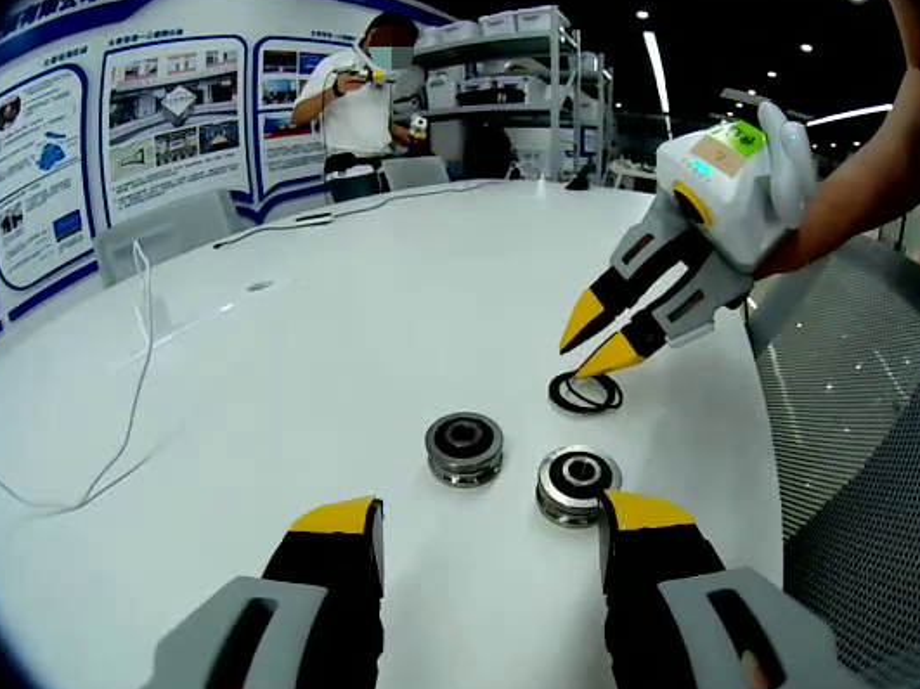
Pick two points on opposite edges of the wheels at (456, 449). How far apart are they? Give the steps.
Real size: about 3.8 cm
Endpoints: (427, 449), (501, 449)
Size in the image = 501 - 427 = 74 px
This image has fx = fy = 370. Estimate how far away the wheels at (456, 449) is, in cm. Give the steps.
Depth = focal length * real size / size in the image = 370 * 3.8 / 74 = 19.0 cm
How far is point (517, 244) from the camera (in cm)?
58.9
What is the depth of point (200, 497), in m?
0.152
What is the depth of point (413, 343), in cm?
31.3
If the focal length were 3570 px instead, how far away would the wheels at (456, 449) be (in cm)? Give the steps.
Depth = focal length * real size / size in the image = 3570 * 3.8 / 74 = 183.3 cm
